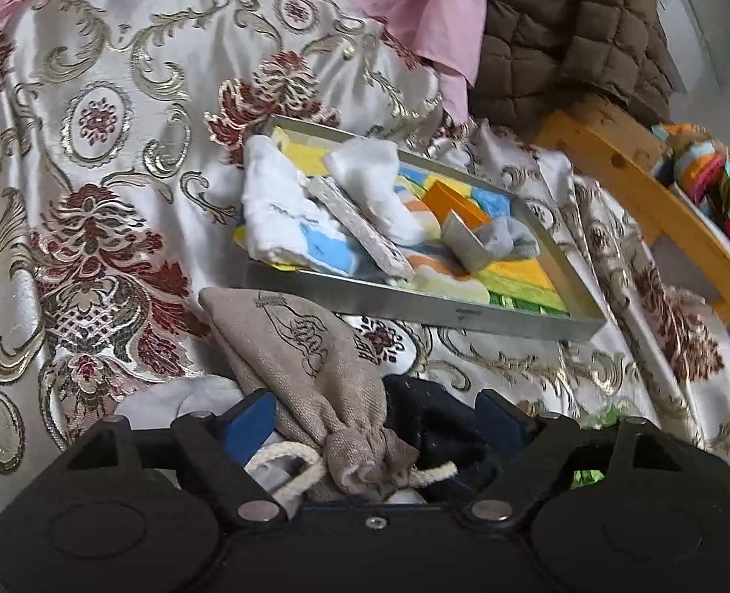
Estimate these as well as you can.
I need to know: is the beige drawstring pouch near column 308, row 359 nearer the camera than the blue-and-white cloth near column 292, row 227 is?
Yes.
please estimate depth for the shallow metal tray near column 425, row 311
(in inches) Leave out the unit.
11.6
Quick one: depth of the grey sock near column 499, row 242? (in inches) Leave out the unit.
11.6
